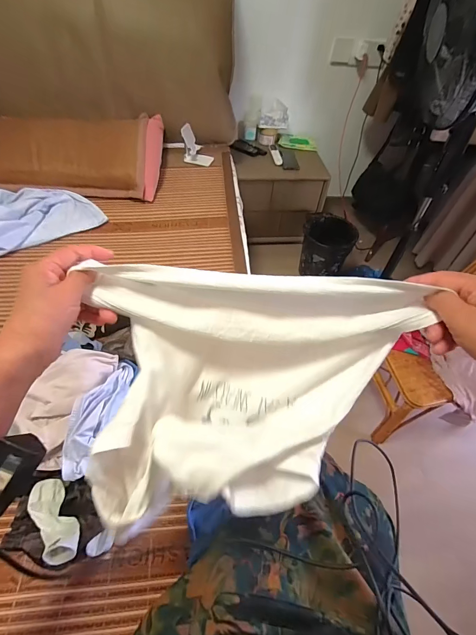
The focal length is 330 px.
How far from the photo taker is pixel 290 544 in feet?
1.599

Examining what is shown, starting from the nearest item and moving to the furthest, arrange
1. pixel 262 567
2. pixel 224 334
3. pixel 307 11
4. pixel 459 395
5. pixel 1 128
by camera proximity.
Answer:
1. pixel 224 334
2. pixel 262 567
3. pixel 459 395
4. pixel 1 128
5. pixel 307 11

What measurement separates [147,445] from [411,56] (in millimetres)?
1472

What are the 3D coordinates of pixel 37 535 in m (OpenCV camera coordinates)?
(-0.320, 0.348, 0.521)

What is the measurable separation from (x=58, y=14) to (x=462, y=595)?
7.549 feet

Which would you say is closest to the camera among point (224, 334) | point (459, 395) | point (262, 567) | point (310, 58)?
point (224, 334)

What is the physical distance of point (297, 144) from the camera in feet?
5.358

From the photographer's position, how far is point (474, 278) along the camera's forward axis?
0.293 meters

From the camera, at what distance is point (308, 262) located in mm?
1520

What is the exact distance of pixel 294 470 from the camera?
327 millimetres

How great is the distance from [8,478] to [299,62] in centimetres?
180.7

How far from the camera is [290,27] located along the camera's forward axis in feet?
4.444

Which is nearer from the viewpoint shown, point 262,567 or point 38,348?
point 38,348

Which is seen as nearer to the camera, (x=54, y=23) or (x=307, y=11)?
(x=54, y=23)

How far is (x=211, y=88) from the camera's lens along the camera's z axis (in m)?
1.254

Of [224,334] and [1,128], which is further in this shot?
[1,128]

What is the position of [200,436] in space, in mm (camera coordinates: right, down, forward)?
(-38, 121, 332)

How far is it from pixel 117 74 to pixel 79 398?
1.297m

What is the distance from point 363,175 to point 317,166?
36.1 cm

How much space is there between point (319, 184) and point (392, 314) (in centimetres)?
138.2

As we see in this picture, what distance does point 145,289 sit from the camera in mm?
360

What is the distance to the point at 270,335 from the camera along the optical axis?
33.9 cm

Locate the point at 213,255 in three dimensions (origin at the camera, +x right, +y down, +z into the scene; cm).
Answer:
(-7.3, -18.7, 97.9)
